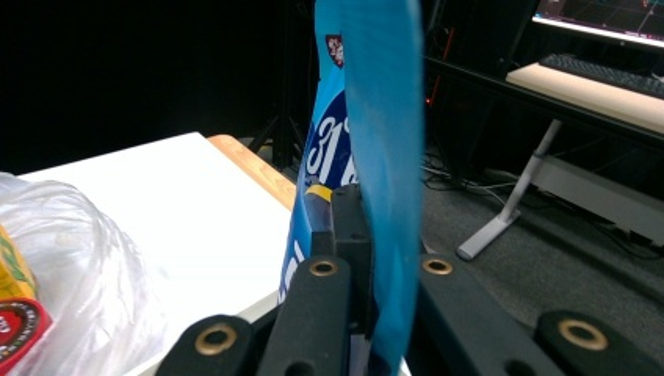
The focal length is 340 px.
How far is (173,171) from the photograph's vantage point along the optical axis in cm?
54.9

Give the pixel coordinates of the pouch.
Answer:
(379,140)

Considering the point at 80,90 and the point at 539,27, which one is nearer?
the point at 80,90

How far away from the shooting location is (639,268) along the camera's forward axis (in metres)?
1.511

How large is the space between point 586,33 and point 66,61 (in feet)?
5.462

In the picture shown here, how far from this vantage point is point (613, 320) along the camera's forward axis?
4.159 feet

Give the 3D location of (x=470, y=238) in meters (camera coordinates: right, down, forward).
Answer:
(0.604, 0.221, 1.474)

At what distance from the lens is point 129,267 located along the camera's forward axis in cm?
29.5

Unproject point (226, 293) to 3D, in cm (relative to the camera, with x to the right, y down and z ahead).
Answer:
(-11.9, 11.9, 38.4)

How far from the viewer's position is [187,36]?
3.960 ft

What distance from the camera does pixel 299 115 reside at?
1.615 meters

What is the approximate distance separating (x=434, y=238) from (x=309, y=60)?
37.25 inches

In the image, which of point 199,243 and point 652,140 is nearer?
point 199,243

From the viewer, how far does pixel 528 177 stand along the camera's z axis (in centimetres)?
143.0

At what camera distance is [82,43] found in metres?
1.010

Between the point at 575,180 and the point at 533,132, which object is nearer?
the point at 575,180

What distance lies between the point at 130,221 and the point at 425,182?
160.5 cm

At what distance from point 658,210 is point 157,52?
5.990ft
